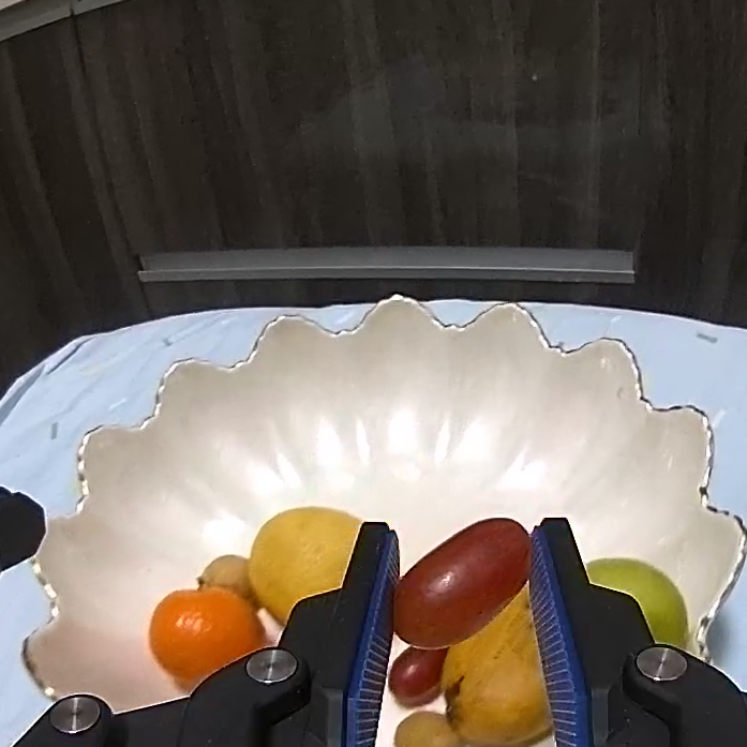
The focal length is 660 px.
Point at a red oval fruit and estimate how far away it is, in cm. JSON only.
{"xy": [461, 583], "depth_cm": 10.9}
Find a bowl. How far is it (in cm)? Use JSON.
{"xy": [411, 379], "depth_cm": 34.6}
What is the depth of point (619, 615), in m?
0.09
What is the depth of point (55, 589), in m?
0.22
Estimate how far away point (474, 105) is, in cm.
57.5
